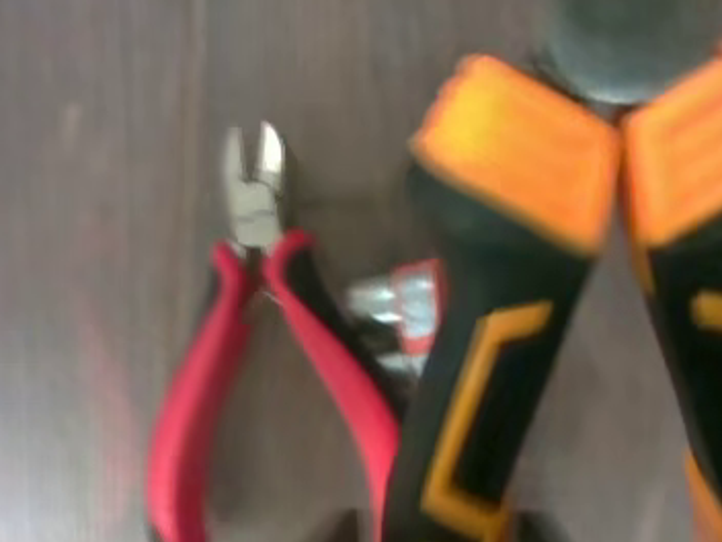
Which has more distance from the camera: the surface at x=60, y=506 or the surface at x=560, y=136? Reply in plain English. The surface at x=60, y=506 is the farther one.
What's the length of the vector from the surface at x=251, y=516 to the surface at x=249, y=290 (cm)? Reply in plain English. That's roughly 6.2 cm.
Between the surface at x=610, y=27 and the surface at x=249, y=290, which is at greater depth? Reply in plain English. I think the surface at x=249, y=290.
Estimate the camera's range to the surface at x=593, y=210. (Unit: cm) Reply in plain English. Around 6.2 cm.
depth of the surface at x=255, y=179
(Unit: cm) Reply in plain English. About 17.2 cm from the camera.
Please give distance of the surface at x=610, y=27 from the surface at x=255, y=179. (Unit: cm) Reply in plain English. They're about 12.0 cm apart.
